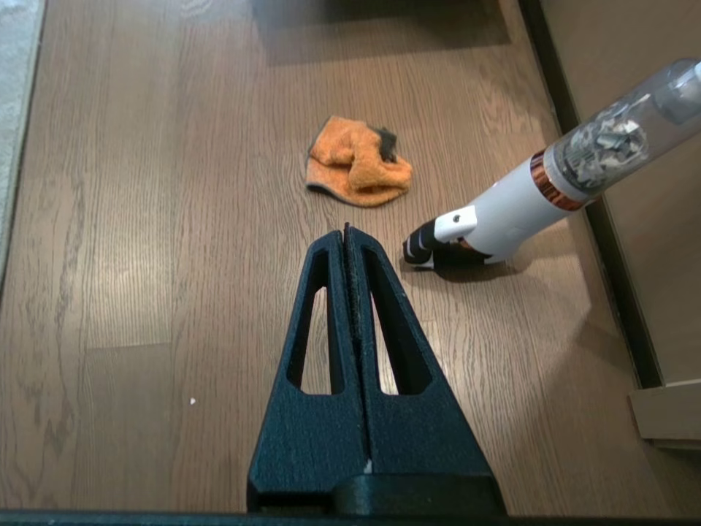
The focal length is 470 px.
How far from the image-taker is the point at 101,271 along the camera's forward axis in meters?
0.679

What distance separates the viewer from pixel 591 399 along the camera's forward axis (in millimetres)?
652

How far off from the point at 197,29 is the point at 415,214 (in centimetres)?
54.4

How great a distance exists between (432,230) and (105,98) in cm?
62.0

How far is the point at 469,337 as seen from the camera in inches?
26.51

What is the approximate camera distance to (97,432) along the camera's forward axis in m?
0.601

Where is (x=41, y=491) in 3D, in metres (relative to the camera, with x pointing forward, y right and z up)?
(0.572, -0.410, -0.303)

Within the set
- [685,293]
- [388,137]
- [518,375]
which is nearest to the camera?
[685,293]

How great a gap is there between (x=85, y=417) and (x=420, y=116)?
696 mm

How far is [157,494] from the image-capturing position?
579 mm

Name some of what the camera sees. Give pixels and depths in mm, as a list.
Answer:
- cloth (355, 165): 710 mm

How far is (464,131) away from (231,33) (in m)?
0.463

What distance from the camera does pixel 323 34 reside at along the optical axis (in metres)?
0.862

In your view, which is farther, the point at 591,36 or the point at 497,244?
the point at 591,36

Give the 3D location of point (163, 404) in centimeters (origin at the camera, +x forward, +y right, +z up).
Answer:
(61.7, -26.0, -19.5)

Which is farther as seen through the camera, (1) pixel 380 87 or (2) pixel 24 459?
(1) pixel 380 87

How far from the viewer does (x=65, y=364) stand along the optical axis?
2.065 ft

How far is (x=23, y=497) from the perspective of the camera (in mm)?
565
